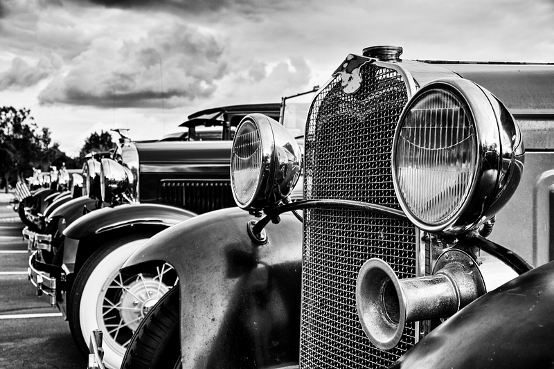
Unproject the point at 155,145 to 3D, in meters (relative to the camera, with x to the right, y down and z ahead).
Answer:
(-1.16, -0.37, 5.30)

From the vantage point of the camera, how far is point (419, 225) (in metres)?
1.08

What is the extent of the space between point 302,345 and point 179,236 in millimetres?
603

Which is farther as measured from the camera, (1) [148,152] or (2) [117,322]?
(1) [148,152]

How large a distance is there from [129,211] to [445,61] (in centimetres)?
246

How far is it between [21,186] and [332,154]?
12557mm

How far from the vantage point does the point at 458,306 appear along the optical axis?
3.62 feet

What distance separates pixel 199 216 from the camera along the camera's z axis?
2.21m

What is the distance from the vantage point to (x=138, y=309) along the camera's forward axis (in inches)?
140

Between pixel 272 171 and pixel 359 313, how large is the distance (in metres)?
0.63

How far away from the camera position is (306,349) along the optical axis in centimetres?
178

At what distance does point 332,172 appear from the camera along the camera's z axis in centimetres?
165

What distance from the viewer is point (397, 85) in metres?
1.37

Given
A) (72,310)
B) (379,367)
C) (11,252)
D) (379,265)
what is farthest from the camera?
(11,252)

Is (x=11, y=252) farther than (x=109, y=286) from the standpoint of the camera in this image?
Yes

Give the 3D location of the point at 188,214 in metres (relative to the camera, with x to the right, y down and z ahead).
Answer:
(-0.61, 0.21, 3.83)

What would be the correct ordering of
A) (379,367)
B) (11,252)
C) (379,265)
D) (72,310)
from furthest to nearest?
(11,252)
(72,310)
(379,367)
(379,265)

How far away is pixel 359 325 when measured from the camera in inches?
59.5

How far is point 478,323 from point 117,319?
3178mm

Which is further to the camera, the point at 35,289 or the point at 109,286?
the point at 35,289

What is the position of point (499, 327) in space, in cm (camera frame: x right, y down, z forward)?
(35, 23, 87)

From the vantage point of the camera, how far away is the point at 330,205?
1558mm

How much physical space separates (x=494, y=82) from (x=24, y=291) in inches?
221
